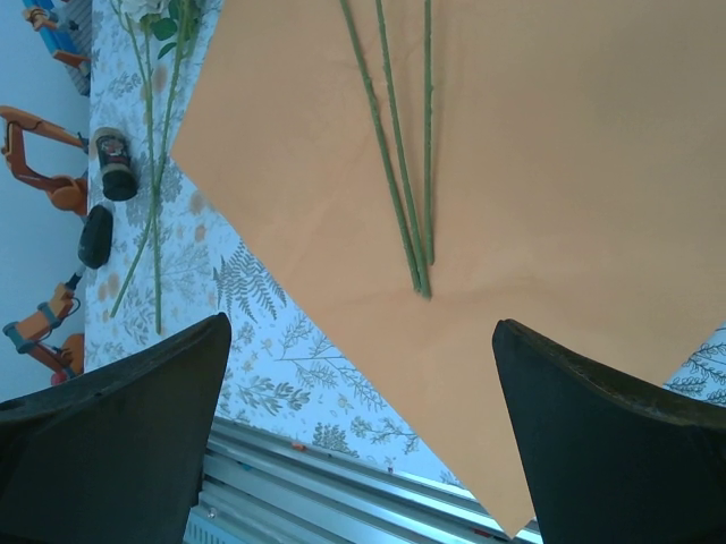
Along the approach axis only, how far from the fingertips to the paper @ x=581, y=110 in centimetres? Return JSON. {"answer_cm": 17.5}
Sideways distance, fingertips to the paper in centimetres? Return JSON. Count right as positive. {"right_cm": 13.7}
